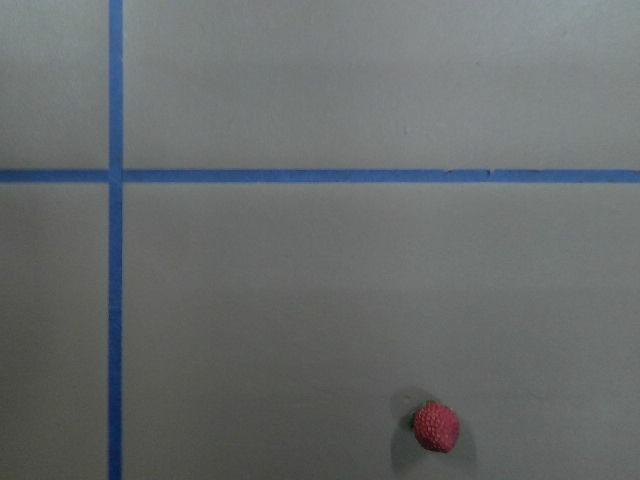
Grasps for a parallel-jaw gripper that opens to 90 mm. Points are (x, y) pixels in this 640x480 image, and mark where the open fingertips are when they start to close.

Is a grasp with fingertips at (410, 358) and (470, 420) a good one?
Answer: No

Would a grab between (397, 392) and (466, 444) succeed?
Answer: Yes

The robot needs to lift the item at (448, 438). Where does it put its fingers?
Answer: [[388, 436], [475, 404]]

